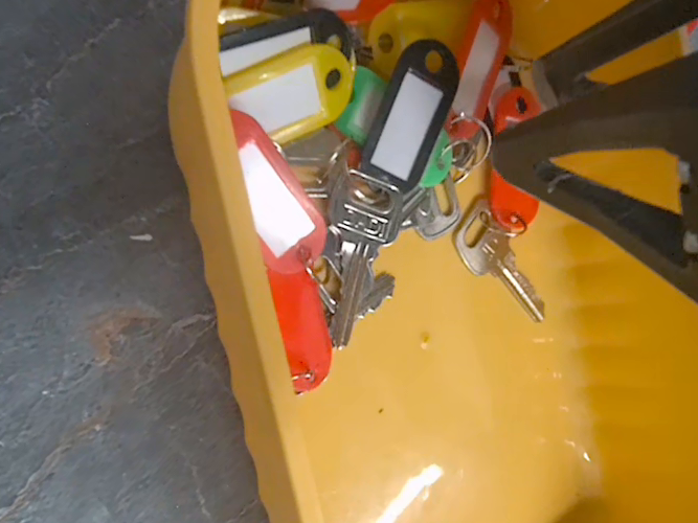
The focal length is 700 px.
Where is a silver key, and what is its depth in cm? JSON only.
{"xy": [480, 240], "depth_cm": 25.7}
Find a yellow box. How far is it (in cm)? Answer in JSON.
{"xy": [508, 492], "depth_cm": 26.9}
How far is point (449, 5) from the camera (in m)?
0.24
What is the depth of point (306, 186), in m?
0.22
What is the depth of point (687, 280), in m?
0.19
